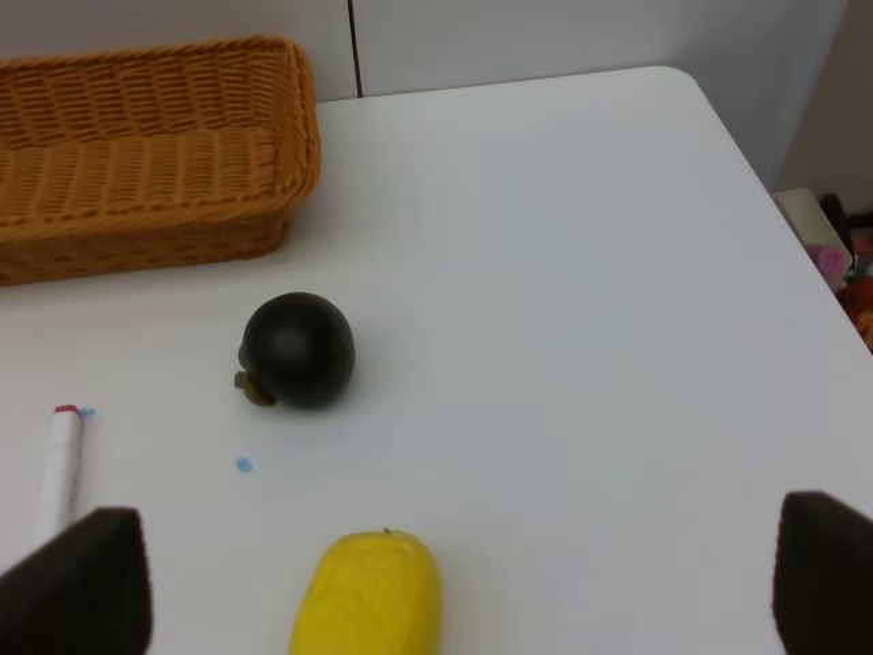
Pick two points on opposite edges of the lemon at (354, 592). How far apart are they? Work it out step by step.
Physical size ≈ 5.6 cm
Endpoints: (306, 592), (441, 592)
Apparent size = 441 - 306 = 135 px
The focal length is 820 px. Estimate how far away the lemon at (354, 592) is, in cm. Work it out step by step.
Distance from the camera = focal length * physical size / apparent size = 820 * 5.6 / 135 = 34.0 cm
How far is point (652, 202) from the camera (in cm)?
57.7
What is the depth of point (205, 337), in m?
0.504
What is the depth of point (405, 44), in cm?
64.5
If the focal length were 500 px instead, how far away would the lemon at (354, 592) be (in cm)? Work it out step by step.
Distance from the camera = focal length * physical size / apparent size = 500 * 5.6 / 135 = 20.7 cm
